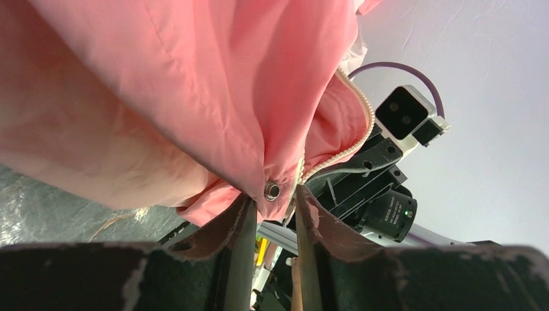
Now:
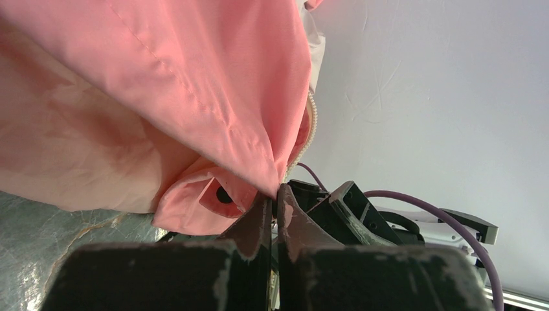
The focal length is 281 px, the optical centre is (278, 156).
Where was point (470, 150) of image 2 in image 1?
[475, 193]
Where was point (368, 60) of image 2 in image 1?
[398, 80]
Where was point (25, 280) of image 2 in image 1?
hidden
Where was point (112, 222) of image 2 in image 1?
[136, 213]
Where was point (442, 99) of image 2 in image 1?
[461, 137]
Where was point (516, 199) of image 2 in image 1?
hidden
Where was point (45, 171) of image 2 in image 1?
[104, 172]
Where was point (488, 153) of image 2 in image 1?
[491, 200]
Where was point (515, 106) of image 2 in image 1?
[530, 161]
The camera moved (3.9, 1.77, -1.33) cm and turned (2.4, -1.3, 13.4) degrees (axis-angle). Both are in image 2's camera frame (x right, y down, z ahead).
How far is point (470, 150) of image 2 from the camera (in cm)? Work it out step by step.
In image 1: (475, 193)
Lens distortion: small
Corrected for the turn = (475, 193) rotated by (-2.4, 1.3, -13.4) degrees = (490, 157)
Disparity in x = 490 − 470 = 20 px
Pixels from centre = 490 − 278 = 212 px
Depth = (focal length × move right − pixels from centre × move ahead) ÷ disparity = (281 × 3.9 − 212 × (-1.33)) ÷ 20 = (1095.9 − (-281.96)) ÷ 20 = 1377.86 ÷ 20 = 68.9 cm
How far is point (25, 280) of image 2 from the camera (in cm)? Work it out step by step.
In image 1: hidden, so can't triangulate
Depth by eye ≈ 13.7 cm
